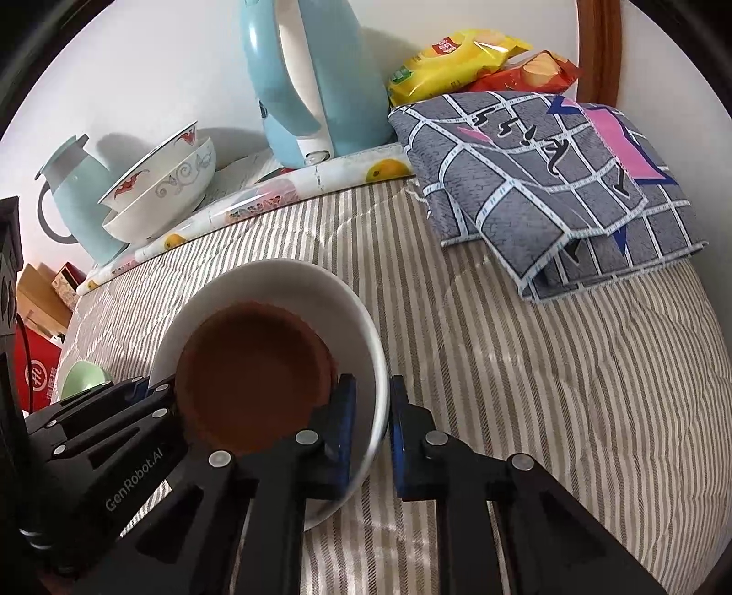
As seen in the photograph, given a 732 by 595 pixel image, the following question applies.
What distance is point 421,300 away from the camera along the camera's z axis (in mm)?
175

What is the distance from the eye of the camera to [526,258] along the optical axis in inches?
4.77

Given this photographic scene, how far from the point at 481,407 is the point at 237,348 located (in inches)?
5.03

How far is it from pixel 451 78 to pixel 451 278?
23.6 cm

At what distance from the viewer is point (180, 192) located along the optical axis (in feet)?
0.81

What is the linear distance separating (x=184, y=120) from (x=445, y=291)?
463mm

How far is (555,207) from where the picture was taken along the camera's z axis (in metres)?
0.12

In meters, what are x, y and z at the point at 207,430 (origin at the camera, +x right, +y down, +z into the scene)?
(-0.075, 0.054, 0.103)

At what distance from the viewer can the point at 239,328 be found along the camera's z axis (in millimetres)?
125

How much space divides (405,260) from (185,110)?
0.42 meters

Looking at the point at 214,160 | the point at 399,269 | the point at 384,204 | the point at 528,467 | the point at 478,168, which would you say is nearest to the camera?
the point at 528,467

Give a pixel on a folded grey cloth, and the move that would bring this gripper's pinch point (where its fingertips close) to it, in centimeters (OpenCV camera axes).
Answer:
(549, 183), offset (12.2, -12.5, 2.2)

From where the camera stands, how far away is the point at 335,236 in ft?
0.71

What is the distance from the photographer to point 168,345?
121mm

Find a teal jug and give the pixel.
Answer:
[78, 202]

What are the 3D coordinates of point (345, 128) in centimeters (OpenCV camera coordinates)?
(-2.6, -17.6, 22.9)

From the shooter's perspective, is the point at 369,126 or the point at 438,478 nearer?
the point at 438,478

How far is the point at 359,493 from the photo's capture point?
123 millimetres

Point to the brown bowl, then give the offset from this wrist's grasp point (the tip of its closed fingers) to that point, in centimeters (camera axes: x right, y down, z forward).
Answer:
(252, 375), offset (-6.0, -0.5, -0.3)

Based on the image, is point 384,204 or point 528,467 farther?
point 384,204
